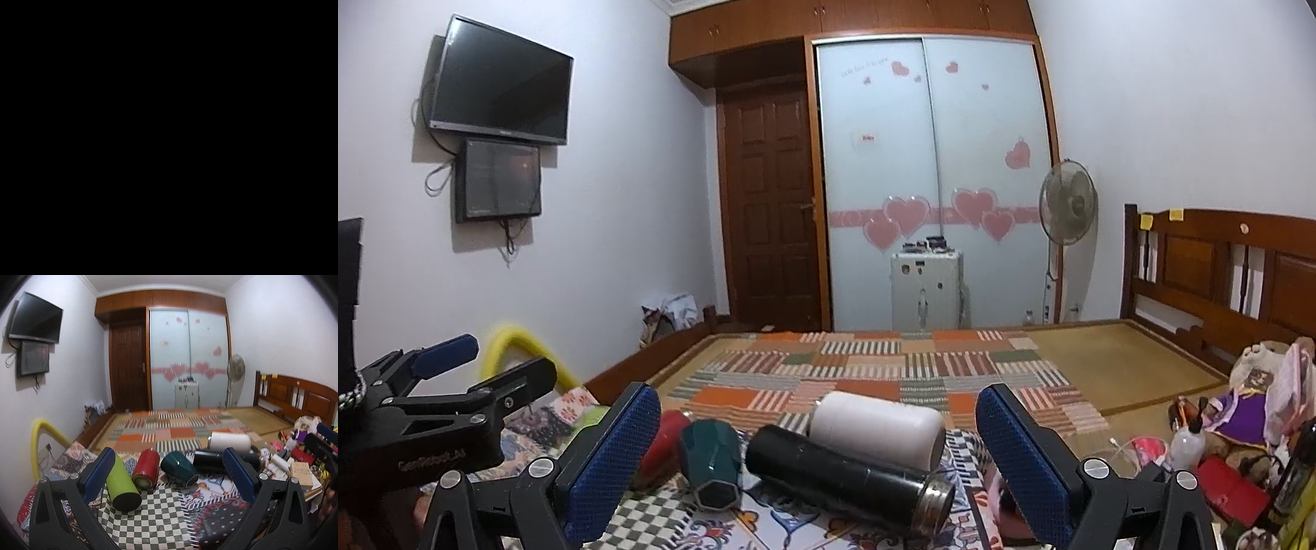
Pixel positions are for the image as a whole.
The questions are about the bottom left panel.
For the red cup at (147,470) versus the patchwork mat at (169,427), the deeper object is the patchwork mat.
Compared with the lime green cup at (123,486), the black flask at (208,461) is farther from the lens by 9.2 centimetres.
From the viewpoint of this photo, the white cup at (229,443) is 34.7 centimetres away.
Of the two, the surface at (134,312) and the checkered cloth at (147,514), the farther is the surface at (134,312).
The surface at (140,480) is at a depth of 27.1 centimetres.
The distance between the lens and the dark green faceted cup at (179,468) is 28.2 centimetres.
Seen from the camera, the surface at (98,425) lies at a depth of 98.3 centimetres.
